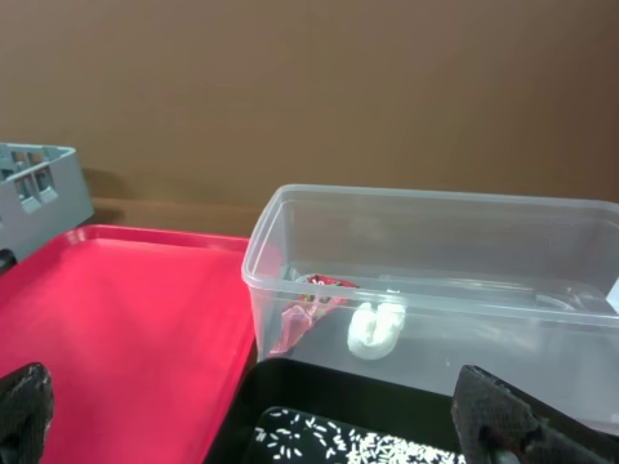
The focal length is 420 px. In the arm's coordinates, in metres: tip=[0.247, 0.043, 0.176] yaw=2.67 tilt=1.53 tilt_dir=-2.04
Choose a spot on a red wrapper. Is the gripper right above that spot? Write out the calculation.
Red wrapper: pixel (310, 308)
Spot straight below the gripper: below the image
Gap right in the image ≈ 0.035 m
Gap up in the image ≈ 0.159 m
Image right, in the arm's axes = (cos(yaw), sin(yaw)) = (cos(2.67), sin(2.67)) = (-0.891, 0.454)
Image up, in the arm's axes = (-sin(yaw), cos(yaw)) = (-0.454, -0.891)
Move = gap right · image right + gap up · image up = 0.035 · (-0.891, 0.454) + 0.159 · (-0.454, -0.891) = (-0.103, -0.126) m
Target = tip + move = (0.247, 0.043) + (-0.103, -0.126) = (0.144, -0.083) m
Length of the move = √((-0.103)² + (-0.126)²) = 0.163 m
Lined up (within 0.02 m)? 0.163 ≥ 0.02, so no
